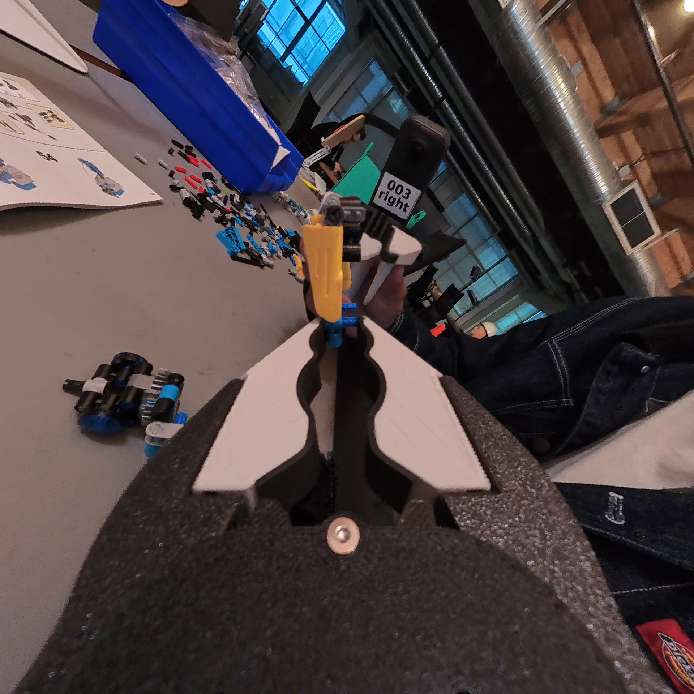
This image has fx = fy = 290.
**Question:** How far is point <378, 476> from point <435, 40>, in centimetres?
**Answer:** Roughly 611.7 cm

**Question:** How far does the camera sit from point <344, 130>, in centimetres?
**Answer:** Roughly 143.1 cm

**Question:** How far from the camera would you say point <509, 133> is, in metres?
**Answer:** Roughly 4.166 m

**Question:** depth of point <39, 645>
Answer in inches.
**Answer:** Roughly 3.6 in

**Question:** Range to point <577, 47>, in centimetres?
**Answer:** Roughly 296.8 cm

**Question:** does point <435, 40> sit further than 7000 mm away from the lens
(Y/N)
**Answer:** N

